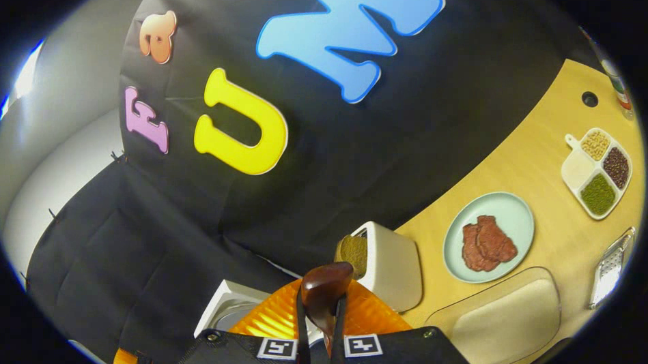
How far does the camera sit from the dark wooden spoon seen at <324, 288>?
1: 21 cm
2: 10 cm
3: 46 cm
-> 2
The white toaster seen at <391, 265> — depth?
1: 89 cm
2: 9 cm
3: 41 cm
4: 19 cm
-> 3
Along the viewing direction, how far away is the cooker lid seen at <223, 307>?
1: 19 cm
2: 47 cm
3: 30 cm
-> 3
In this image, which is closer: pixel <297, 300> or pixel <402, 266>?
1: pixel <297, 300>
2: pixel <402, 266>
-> 1
